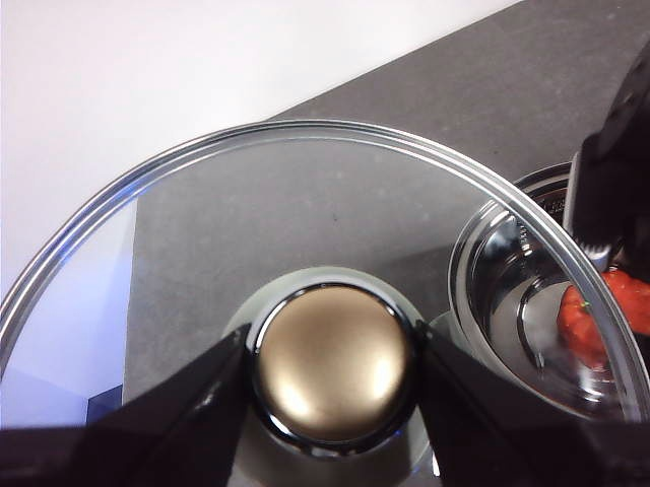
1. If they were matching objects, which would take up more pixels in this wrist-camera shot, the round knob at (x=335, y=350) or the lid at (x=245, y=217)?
the round knob
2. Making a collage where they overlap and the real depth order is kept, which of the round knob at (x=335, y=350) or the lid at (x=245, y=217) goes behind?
the lid
